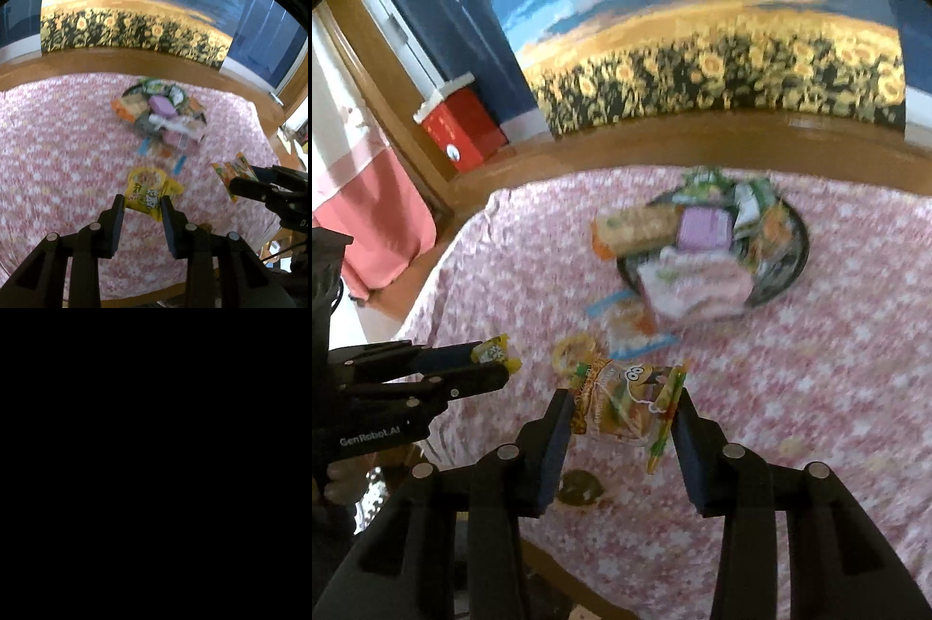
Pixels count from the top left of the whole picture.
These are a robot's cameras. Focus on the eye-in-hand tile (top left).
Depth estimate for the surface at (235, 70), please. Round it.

approx. 42 cm

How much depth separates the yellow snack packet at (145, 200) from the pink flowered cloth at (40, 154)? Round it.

approx. 6 cm

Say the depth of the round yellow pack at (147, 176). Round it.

approx. 18 cm

